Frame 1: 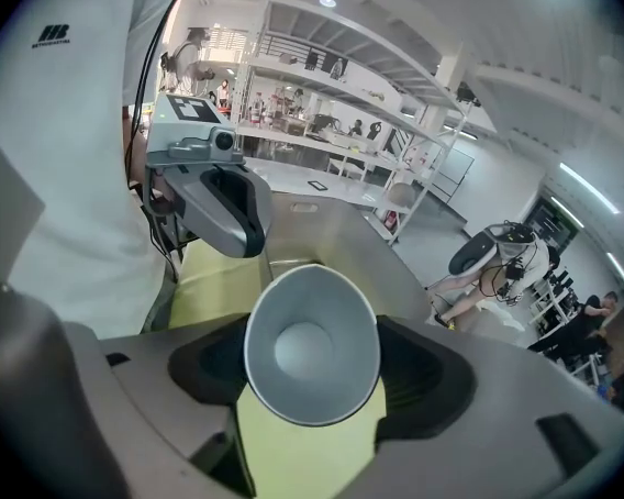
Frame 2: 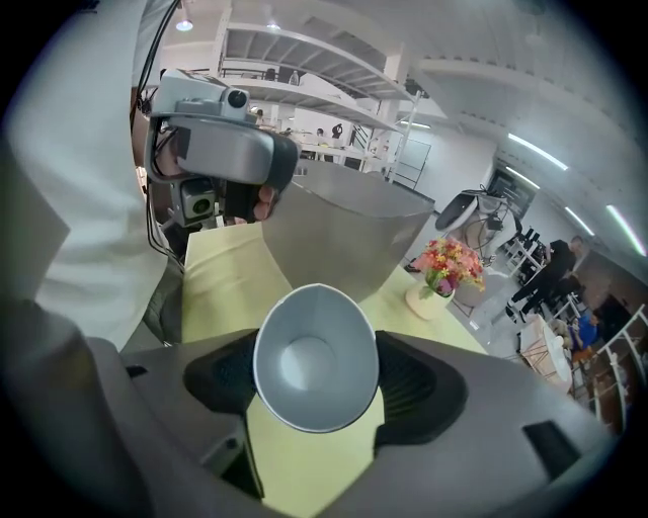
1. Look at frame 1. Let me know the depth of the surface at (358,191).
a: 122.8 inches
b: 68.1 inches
b: 68.1 inches
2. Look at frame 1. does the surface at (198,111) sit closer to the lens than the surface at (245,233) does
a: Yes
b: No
b: No
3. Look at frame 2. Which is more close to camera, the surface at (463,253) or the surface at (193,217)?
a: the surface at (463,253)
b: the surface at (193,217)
b: the surface at (193,217)
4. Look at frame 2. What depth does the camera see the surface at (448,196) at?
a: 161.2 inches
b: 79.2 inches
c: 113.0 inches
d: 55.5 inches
a: 161.2 inches
